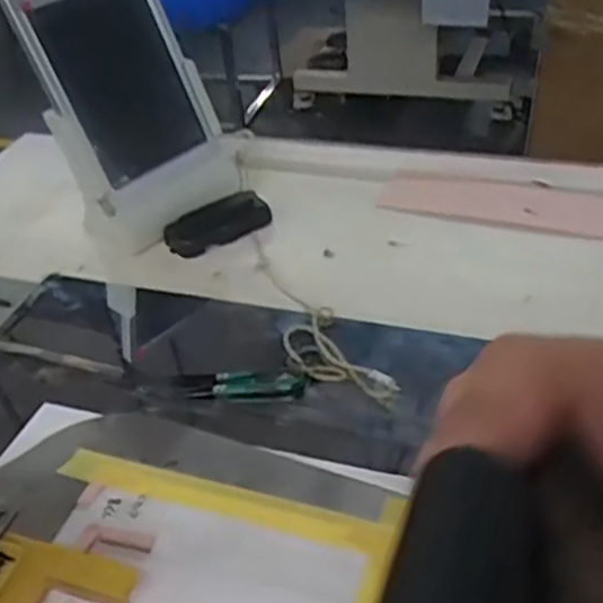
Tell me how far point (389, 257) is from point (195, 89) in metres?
0.269

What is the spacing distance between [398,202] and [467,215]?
0.268 ft

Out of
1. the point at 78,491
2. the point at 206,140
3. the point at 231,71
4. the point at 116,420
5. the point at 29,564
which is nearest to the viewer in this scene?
the point at 29,564

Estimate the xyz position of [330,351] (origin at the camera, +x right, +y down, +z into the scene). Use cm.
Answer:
(2.3, 4.0, 57.9)

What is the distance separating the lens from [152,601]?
0.420 metres

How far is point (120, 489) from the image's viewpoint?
0.488m

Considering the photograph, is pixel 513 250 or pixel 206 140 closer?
pixel 513 250

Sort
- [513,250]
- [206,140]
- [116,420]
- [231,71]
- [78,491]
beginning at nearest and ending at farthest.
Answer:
1. [78,491]
2. [116,420]
3. [513,250]
4. [206,140]
5. [231,71]

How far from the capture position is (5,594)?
407 millimetres

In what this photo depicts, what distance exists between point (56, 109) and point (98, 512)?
394 mm

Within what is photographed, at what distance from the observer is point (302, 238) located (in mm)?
728

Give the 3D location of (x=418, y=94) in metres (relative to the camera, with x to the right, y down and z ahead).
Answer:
(0.415, -0.729, 2.674)

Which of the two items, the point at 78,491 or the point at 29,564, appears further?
the point at 78,491

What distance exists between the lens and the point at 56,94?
0.693m

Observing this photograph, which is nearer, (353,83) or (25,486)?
(25,486)

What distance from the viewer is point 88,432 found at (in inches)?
21.35

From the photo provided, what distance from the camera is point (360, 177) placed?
2.809 ft

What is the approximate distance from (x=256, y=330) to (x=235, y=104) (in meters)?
2.238

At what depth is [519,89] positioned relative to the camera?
268.5cm

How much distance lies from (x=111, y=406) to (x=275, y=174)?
0.363 metres

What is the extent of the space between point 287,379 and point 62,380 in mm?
180

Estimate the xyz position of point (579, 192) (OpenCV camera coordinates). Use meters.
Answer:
(0.284, -0.110, 0.759)

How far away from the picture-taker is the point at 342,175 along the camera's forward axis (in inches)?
33.96
